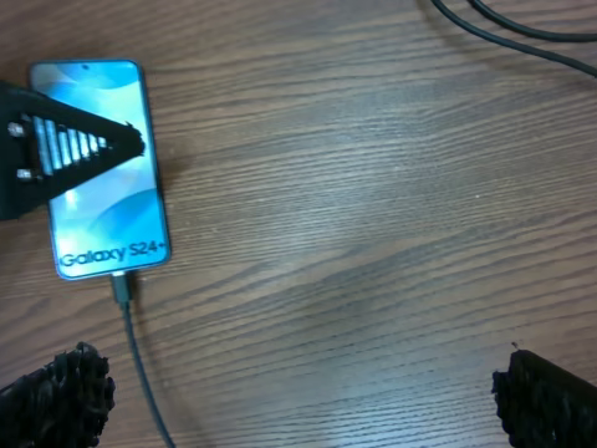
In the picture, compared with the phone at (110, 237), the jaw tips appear lower.
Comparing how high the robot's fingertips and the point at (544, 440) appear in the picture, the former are higher.
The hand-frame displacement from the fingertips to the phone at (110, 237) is 15.4 cm left, 6.5 cm down and 19.9 cm forward.
